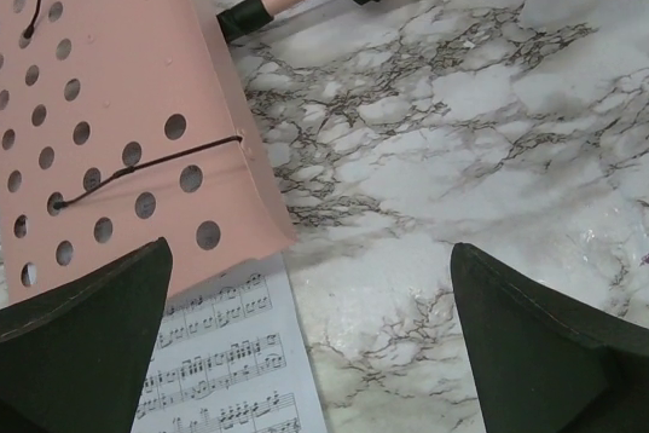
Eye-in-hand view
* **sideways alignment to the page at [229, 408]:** left: 6.4 centimeters
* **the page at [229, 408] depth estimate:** 32.4 centimeters
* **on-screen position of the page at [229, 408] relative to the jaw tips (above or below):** below
